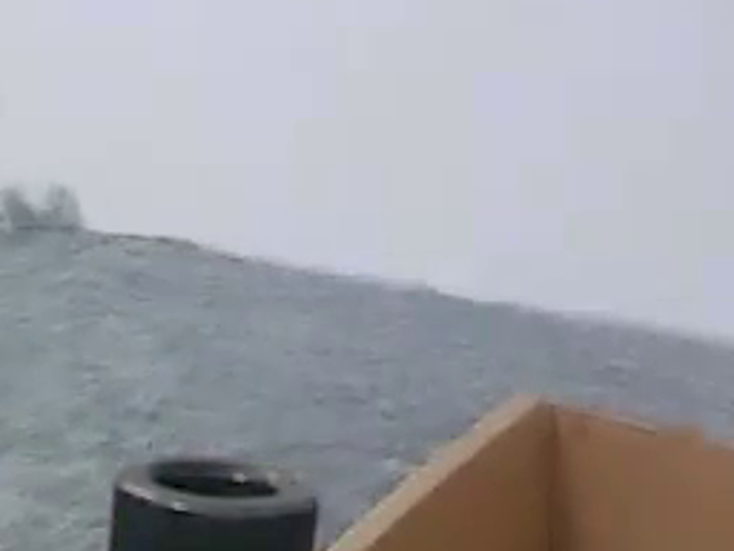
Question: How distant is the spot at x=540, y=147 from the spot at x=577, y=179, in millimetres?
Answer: 17 mm

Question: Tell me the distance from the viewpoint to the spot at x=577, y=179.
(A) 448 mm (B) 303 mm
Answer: A

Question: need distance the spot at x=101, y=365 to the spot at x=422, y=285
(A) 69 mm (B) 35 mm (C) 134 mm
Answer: C

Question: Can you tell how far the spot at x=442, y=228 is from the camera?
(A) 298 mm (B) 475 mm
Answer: B

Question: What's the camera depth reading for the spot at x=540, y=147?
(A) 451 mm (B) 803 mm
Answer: A

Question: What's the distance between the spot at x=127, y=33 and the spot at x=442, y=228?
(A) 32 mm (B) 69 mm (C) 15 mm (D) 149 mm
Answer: D

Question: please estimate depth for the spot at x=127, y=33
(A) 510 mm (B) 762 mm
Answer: A

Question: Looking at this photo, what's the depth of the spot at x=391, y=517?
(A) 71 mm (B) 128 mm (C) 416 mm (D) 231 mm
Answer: D

